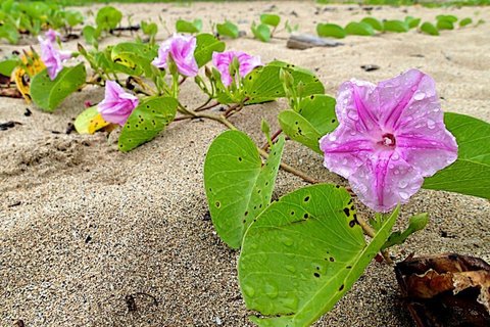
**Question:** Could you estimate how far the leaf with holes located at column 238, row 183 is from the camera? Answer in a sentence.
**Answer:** Measured from the camera, the leaf with holes located at column 238, row 183 is 41.2 centimeters away.

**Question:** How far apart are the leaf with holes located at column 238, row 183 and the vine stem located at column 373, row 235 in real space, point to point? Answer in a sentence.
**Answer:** The estimated distance from the vine stem located at column 373, row 235 to the leaf with holes located at column 238, row 183 is 7.4 centimeters.

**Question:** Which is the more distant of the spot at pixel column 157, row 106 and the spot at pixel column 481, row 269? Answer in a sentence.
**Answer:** Comparing how far the spot at pixel column 157, row 106 and the spot at pixel column 481, row 269 are from the camera, the farther is the spot at pixel column 157, row 106.

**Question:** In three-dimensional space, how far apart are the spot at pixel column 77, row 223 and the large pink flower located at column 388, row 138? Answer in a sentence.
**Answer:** A string stretched from the spot at pixel column 77, row 223 to the large pink flower located at column 388, row 138 would measure 18.2 centimeters.

